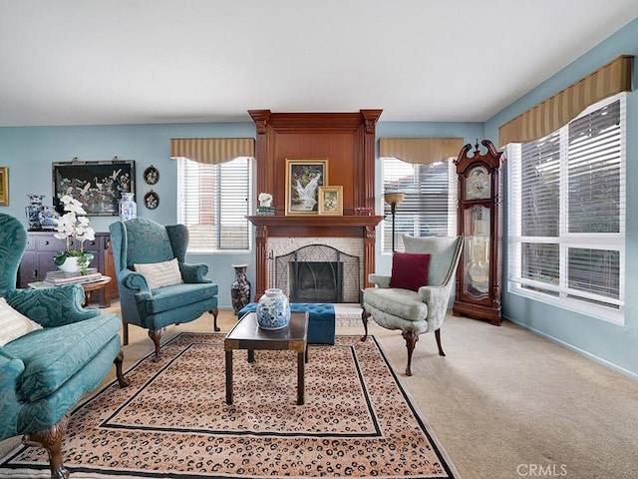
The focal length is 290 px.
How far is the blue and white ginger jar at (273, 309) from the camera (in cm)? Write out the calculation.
Edges: (273, 288), (273, 330)
True size: about 28.7 cm
Apparent size = 330 - 288 = 42 px
Distance from the camera = focal length * true size / apparent size = 290 * 28.7 / 42 = 198.2 cm
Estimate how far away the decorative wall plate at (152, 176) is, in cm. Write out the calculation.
Edges: (151, 165), (151, 185)
True size: about 29.2 cm
Apparent size = 185 - 165 = 20 px
Distance from the camera = focal length * true size / apparent size = 290 * 29.2 / 20 = 423.4 cm
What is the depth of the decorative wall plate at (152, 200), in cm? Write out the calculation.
Edges: (151, 190), (151, 210)
True size: about 29.4 cm
Apparent size = 210 - 190 = 20 px
Distance from the camera = focal length * true size / apparent size = 290 * 29.4 / 20 = 426.3 cm
